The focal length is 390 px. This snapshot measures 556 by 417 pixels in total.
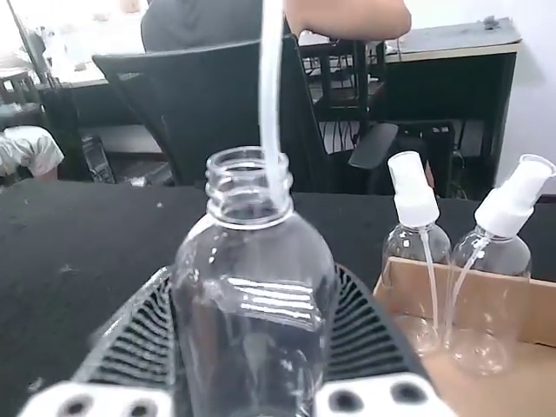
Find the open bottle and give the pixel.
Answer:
[251, 314]

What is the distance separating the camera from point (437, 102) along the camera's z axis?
1.840 meters

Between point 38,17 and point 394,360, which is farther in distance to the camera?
point 38,17

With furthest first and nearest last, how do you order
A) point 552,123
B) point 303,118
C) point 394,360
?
point 552,123
point 303,118
point 394,360

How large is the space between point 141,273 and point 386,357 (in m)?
0.348

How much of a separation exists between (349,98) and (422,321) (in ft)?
4.113

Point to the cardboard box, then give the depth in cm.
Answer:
(540,312), 24.4 cm

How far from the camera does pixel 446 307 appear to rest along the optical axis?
264mm

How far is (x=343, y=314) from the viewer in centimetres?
10.2

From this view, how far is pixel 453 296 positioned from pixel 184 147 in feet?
2.066

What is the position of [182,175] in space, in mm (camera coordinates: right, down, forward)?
(-188, -58, 831)

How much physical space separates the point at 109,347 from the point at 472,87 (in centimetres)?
200.3

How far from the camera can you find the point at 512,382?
236 mm

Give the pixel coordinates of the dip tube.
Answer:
[270,87]

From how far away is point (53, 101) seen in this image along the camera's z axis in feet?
6.273

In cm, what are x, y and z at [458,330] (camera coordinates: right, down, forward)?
(12.6, 8.6, 26.9)

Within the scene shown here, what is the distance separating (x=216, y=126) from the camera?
73.4 centimetres

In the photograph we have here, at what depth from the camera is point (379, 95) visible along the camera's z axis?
4.918 feet

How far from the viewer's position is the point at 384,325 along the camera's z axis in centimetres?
9.5

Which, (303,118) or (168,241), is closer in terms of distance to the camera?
(168,241)
